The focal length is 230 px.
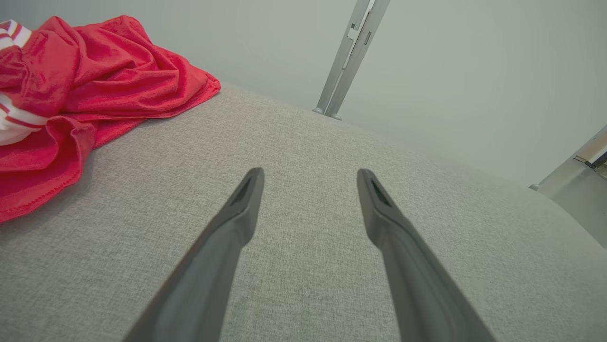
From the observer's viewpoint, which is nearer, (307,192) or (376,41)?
(307,192)

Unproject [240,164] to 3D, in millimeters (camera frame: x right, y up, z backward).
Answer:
(-70, 0, -258)

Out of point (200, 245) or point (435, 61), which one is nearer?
point (200, 245)

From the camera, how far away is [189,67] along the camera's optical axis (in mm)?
328

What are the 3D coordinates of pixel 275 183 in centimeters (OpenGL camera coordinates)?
(-3.1, -2.1, -25.3)

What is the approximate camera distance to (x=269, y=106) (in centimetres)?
39.8

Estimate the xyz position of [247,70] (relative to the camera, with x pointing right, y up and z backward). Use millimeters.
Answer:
(-173, 287, -708)

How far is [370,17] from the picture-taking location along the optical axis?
616 mm

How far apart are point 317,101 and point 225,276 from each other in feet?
2.433

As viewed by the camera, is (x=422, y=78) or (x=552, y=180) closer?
(x=422, y=78)

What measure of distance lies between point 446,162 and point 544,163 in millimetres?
814

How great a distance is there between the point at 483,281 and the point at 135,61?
0.458m

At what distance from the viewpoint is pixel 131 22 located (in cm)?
28.3

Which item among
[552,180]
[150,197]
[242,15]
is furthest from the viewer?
[552,180]

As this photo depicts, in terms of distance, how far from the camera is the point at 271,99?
1.401ft

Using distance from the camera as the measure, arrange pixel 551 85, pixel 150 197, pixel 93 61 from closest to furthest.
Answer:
pixel 150 197 → pixel 93 61 → pixel 551 85

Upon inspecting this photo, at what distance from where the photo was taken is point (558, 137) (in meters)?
0.823

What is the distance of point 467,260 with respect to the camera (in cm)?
25.8

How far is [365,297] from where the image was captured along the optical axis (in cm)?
19.3

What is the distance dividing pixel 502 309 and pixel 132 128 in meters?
0.433

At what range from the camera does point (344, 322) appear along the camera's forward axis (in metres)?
0.175

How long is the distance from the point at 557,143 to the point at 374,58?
813mm

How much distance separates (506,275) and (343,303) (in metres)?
0.222
